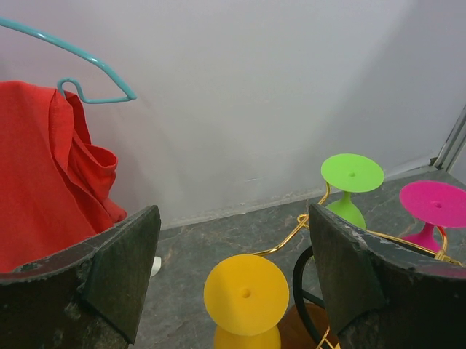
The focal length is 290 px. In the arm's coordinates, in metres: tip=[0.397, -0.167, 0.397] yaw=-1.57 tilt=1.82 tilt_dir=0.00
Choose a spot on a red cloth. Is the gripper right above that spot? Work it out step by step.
Red cloth: pixel (57, 176)
Where the gripper would land: (235, 323)
Error right in the picture ≈ -0.210 m
Error up in the picture ≈ 0.158 m
Picture right, in the arm's axes = (cos(yaw), sin(yaw)) = (cos(-1.57), sin(-1.57)) = (0.001, -1.000)
Picture up, in the arm's axes = (-sin(yaw), cos(yaw)) = (1.000, 0.001)
Move = error right × picture right + error up × picture up = -0.210 × (0.001, -1.000) + 0.158 × (1.000, 0.001) = (0.158, 0.210) m
Goal = tip + move = (0.397, -0.167) + (0.158, 0.210) = (0.555, 0.043) m
Length of the move = √(0.158² + 0.210²) = 0.263 m
Lined up (within 0.02 m)? 0.263 ≥ 0.02, so no
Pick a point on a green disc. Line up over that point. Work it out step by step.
Green disc: pixel (350, 172)
Where the gripper would land: (235, 323)
Error right in the picture ≈ 0.149 m
Error up in the picture ≈ 0.187 m
Picture right, in the arm's axes = (cos(yaw), sin(yaw)) = (cos(-1.57), sin(-1.57)) = (0.001, -1.000)
Picture up, in the arm's axes = (-sin(yaw), cos(yaw)) = (1.000, 0.001)
Move = error right × picture right + error up × picture up = 0.149 × (0.001, -1.000) + 0.187 × (1.000, 0.001) = (0.187, -0.149) m
Goal = tip + move = (0.397, -0.167) + (0.187, -0.149) = (0.584, -0.316) m
Length of the move = √(0.187² + (-0.149)²) = 0.239 m
Lined up already (within 0.02 m)? 0.239 ≥ 0.02, so no
